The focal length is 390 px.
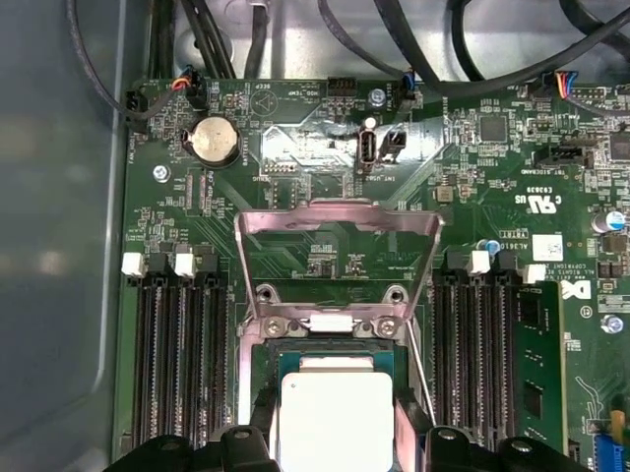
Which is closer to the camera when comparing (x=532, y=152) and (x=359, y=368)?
(x=359, y=368)

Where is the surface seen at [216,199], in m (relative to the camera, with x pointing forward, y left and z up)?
(0.171, 0.043, 0.019)

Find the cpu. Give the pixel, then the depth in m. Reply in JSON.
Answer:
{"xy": [336, 413], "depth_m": 0.147}

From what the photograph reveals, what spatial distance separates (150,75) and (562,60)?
0.186 m

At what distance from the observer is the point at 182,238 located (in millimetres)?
170

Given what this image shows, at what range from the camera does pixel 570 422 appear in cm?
16.4

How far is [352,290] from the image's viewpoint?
0.168 meters

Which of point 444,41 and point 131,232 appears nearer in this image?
point 131,232

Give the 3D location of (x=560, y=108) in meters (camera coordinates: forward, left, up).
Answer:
(0.175, -0.112, 0.060)

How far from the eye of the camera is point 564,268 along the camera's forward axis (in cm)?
16.9

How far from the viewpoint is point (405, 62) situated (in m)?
0.190

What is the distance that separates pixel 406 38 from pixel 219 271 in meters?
0.109

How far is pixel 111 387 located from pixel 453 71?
0.212 meters

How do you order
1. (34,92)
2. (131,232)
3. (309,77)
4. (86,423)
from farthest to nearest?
(309,77)
(131,232)
(86,423)
(34,92)

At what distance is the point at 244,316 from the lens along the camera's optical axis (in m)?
0.165

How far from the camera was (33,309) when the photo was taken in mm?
120

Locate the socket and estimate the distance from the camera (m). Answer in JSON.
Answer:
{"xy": [326, 340], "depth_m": 0.160}

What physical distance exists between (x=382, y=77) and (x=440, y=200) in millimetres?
65

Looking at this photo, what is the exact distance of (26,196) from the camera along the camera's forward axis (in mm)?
116
